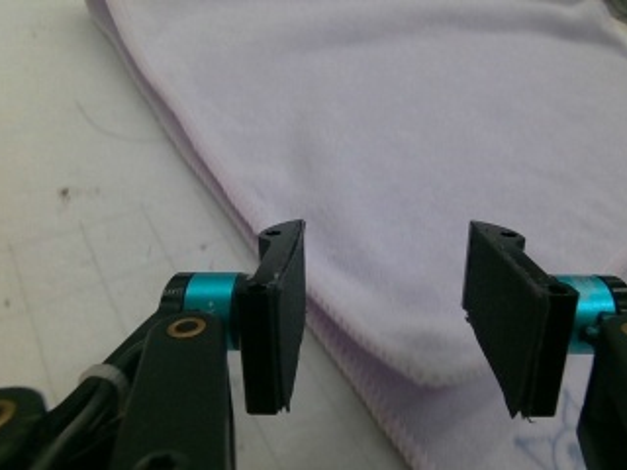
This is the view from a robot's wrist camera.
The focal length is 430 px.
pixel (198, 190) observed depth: 16.4 cm.
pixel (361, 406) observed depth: 12.0 cm.
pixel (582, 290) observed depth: 7.4 cm.
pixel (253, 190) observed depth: 16.9 cm.
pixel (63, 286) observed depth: 13.1 cm.
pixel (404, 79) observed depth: 24.8 cm.
